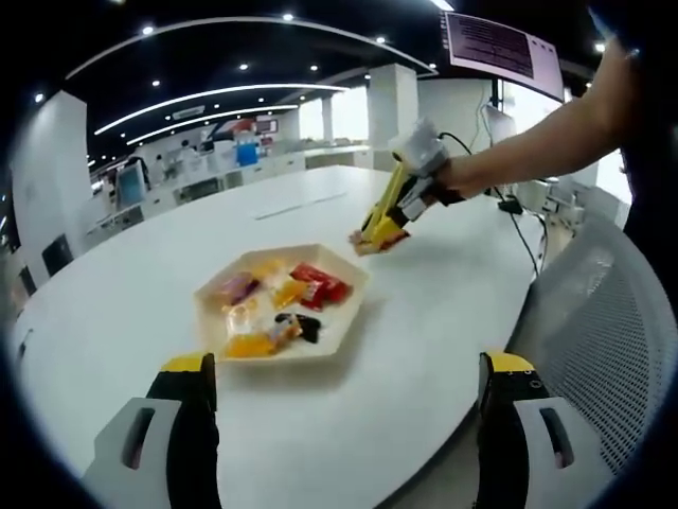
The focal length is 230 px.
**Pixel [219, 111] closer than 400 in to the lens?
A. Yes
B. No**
A

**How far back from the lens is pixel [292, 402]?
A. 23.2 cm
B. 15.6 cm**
B

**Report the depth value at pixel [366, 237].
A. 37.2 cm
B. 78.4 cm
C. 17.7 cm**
A

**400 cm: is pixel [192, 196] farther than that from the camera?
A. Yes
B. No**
B

